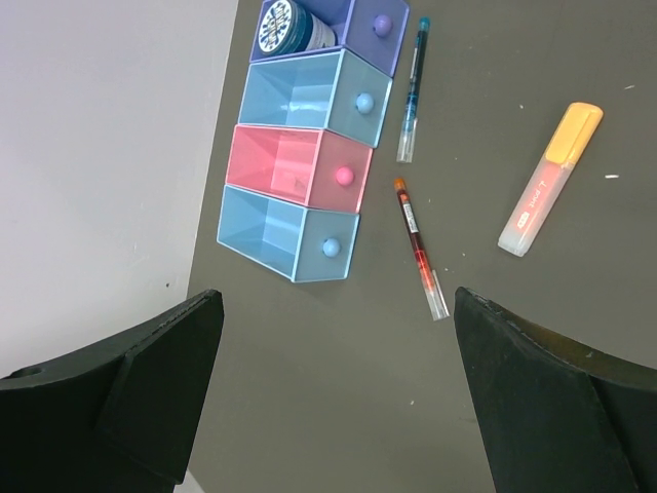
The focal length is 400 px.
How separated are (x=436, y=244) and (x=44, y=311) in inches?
21.73

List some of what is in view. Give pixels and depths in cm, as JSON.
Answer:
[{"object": "red pen", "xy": [416, 247], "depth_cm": 37.7}, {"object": "pink-orange bar", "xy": [550, 177], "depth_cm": 29.4}, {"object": "teal pen", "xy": [411, 98], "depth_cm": 39.1}]

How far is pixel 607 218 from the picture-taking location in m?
0.278

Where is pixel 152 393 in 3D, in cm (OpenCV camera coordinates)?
(-4.4, 3.5, 9.6)

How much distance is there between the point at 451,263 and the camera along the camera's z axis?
359 millimetres

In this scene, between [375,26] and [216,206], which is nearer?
[375,26]

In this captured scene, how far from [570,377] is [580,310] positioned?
0.824 feet

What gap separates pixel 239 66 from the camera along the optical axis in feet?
2.085

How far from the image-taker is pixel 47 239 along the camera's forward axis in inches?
21.56

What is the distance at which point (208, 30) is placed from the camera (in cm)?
63.5

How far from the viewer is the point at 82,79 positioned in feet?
1.753

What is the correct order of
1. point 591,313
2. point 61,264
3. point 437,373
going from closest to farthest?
1. point 591,313
2. point 437,373
3. point 61,264

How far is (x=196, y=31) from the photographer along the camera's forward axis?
62.1 cm

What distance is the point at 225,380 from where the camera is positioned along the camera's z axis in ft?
1.981

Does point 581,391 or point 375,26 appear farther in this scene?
point 375,26

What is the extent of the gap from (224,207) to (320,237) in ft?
0.538

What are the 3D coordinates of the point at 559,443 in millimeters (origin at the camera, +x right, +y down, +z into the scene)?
(44, 38, 78)

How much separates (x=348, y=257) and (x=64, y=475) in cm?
37.7
